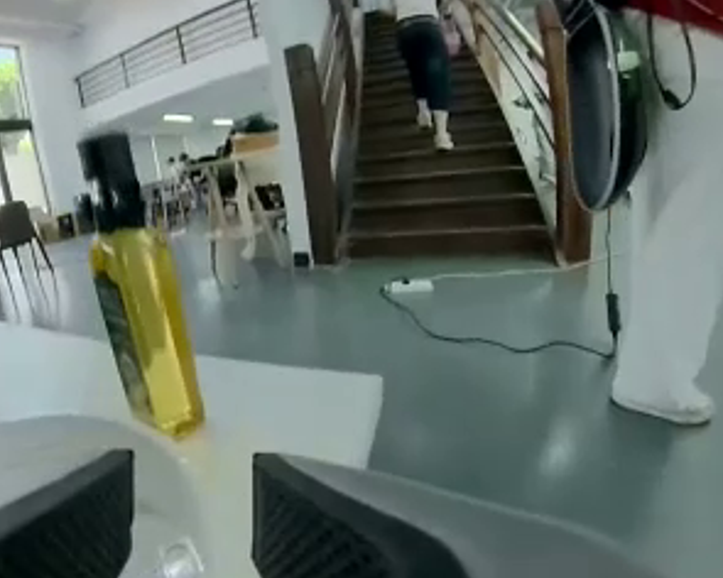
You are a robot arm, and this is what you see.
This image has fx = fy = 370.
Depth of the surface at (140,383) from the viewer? 205 millimeters.
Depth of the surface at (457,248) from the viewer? 2287 millimeters.
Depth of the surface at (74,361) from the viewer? 315 millimeters.
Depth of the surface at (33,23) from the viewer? 3777 millimeters.
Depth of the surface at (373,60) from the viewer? 3893 millimeters.
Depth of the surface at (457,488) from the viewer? 848 millimeters.
